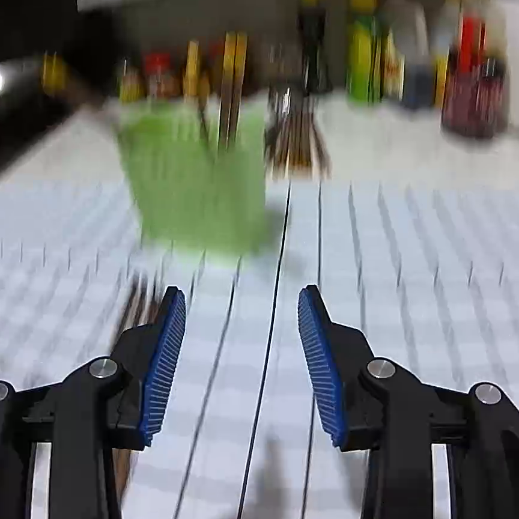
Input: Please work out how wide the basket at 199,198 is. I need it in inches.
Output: Approximately 5.4 in.
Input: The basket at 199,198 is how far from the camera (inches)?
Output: Maybe 13.6 in.
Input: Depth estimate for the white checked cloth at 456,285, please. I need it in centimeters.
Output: Its depth is about 31.2 cm.
